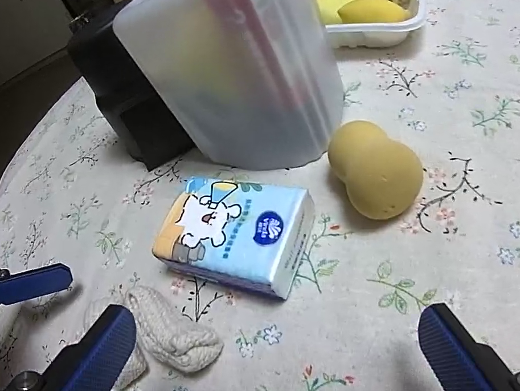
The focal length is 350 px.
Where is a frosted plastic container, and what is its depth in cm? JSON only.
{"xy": [241, 63], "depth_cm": 16.2}
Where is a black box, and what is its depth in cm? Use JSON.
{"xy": [121, 80], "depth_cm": 21.4}
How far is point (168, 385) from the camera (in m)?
0.158
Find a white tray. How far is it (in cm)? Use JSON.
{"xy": [412, 26], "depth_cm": 22.3}
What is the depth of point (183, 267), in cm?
18.0
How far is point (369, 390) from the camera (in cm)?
13.0
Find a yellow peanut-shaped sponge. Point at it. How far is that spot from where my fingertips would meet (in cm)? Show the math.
Where the fingertips would meet: at (278, 304), depth ≈ 12.9 cm
Yellow peanut-shaped sponge: at (377, 172), depth ≈ 15.3 cm
Ahead = object depth − fingertip depth = 15.3 − 12.9 = 2.4 cm
Right of the fingertips ≈ 4.5 cm
Down from the fingertips ≈ -5.3 cm
Straight-line distance = √(ahead² + right² + down²) = √(2.4² + 4.5² + (-5.3)²) = 7.4 cm
